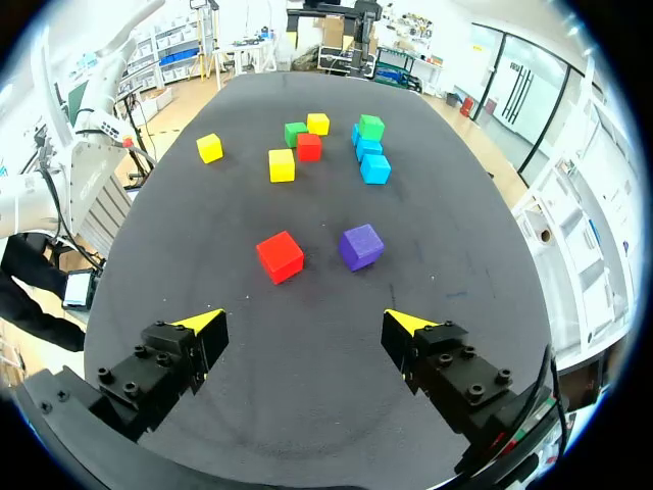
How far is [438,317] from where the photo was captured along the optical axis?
18.1 centimetres

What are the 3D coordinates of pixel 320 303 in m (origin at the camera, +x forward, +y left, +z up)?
(0.186, -0.007, -0.059)

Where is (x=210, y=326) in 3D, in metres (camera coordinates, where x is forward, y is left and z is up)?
(0.090, 0.049, -0.043)

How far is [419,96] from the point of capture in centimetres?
60.4

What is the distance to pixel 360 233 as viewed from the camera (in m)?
0.194

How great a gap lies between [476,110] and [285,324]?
4767mm

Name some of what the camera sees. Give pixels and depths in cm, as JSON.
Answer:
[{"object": "red cube", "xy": [281, 256], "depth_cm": 17.6}]

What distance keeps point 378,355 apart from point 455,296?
112 mm

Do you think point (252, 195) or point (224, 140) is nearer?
point (252, 195)

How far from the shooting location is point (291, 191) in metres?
0.260

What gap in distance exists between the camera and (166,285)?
180 millimetres

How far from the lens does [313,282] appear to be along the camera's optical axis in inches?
7.77

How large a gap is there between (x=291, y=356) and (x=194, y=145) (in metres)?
0.357

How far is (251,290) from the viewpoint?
0.617 feet

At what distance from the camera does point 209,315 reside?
0.095 m

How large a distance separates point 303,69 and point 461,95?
3260mm

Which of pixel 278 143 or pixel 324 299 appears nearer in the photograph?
pixel 324 299

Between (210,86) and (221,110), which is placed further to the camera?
(210,86)
